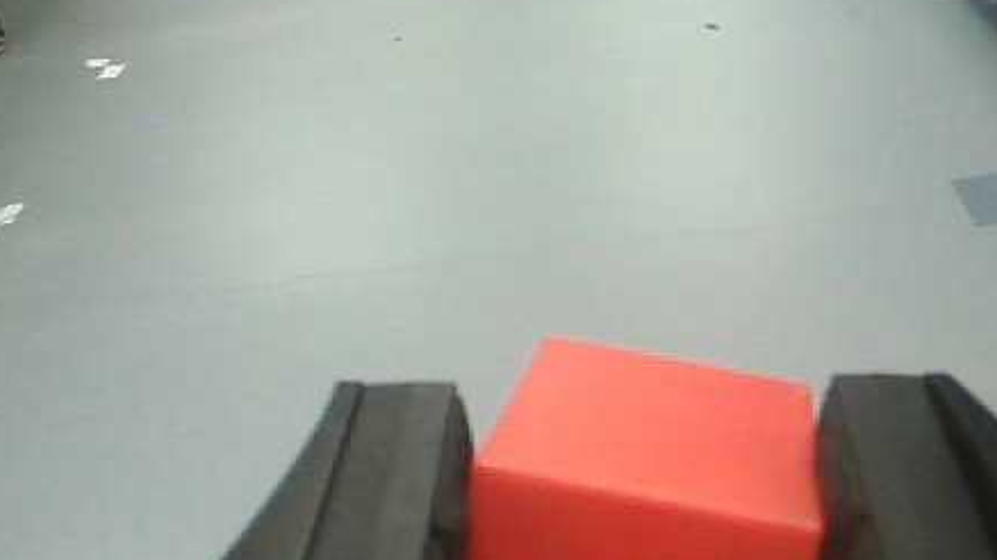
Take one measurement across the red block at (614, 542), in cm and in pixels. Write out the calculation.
Physical size ~ 3.3 cm
Edges: (470, 532), (817, 558)
Size in the image = sqrt((817 - 470)**2 + (558 - 532)**2) = 348 px
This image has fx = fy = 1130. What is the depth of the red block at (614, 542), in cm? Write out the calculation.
Depth = focal length * physical size / size in the image = 1130 * 3.3 / 348 = 10.7 cm
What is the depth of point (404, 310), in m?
1.731
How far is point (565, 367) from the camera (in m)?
0.126
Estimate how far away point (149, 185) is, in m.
2.132
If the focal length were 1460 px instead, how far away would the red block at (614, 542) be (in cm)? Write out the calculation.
Depth = focal length * physical size / size in the image = 1460 * 3.3 / 348 = 13.8 cm
